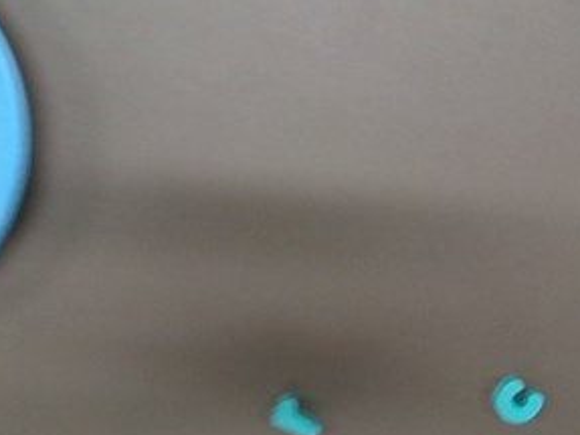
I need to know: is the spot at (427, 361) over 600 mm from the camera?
nope
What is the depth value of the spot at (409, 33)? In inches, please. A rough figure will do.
15 in
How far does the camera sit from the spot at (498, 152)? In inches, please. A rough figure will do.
16 in
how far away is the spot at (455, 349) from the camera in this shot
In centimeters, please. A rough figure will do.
42 cm
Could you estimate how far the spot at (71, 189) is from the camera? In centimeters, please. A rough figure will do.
40 cm
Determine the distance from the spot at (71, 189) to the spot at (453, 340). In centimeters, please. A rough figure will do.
21 cm
